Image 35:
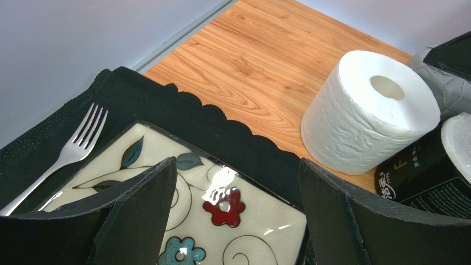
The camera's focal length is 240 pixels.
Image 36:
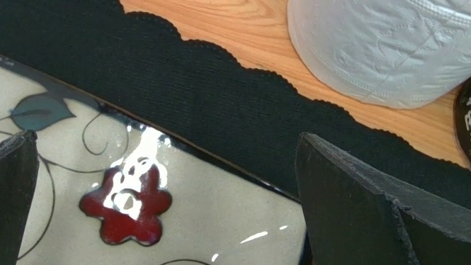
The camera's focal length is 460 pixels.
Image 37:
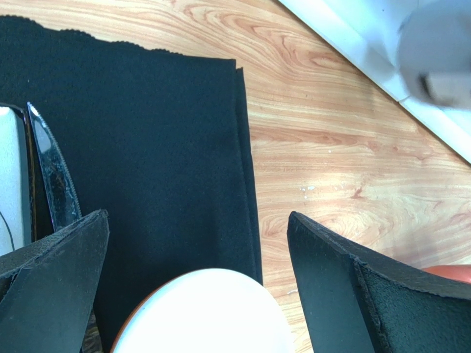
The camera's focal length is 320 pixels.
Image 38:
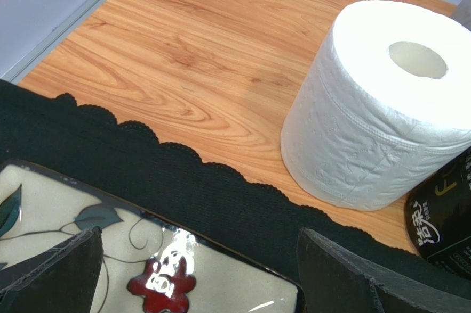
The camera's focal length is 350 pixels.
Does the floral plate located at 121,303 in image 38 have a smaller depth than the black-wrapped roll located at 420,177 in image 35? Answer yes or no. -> Yes
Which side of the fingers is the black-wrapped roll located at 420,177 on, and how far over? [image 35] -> 18 cm to the right
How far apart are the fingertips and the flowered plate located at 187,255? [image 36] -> 7 cm
